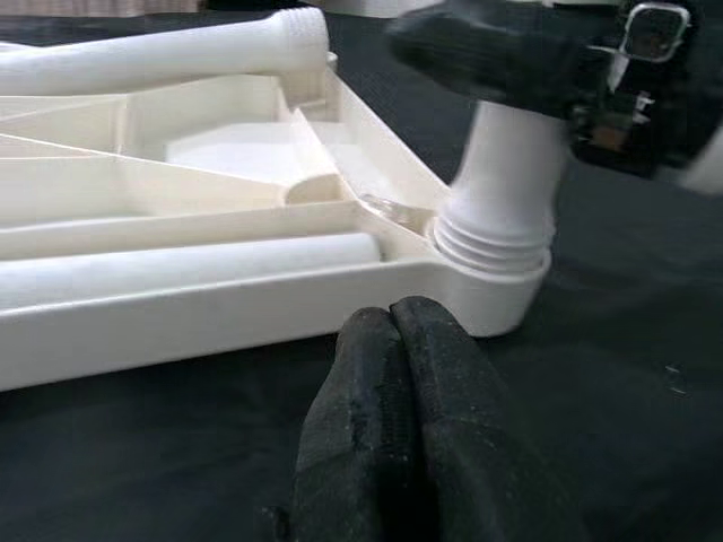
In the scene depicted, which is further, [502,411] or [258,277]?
[258,277]

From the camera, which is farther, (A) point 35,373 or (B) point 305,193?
(B) point 305,193

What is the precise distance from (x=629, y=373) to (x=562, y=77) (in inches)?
5.06

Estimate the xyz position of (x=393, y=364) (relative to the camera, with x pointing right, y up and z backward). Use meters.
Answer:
(0.005, -0.015, -0.072)

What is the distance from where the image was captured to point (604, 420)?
17.5cm

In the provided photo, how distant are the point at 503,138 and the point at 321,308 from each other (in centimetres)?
9.4

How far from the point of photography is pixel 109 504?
0.138 meters

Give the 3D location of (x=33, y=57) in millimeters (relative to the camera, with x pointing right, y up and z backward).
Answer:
(-220, 145, -315)

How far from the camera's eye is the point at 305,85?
0.383 meters

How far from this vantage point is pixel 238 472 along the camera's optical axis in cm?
15.1

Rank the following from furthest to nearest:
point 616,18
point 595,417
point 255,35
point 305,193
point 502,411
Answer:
point 255,35 → point 305,193 → point 595,417 → point 616,18 → point 502,411

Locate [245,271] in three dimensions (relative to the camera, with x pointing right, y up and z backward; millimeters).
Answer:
(-44, 0, -182)

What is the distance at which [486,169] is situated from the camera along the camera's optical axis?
0.579 feet

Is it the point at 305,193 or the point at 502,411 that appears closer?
the point at 502,411

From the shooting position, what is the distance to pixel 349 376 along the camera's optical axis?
0.229 feet

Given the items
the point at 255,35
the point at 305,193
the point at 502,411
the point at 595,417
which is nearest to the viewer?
the point at 502,411

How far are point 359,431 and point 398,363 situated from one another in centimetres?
1.5

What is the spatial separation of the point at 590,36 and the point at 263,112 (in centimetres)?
29.4

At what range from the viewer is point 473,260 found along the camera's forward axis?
0.624 ft

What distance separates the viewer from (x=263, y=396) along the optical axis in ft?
0.572

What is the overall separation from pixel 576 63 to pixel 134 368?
0.607 feet

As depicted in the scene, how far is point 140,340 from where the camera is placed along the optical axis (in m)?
0.166

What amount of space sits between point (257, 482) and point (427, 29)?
15.8 cm
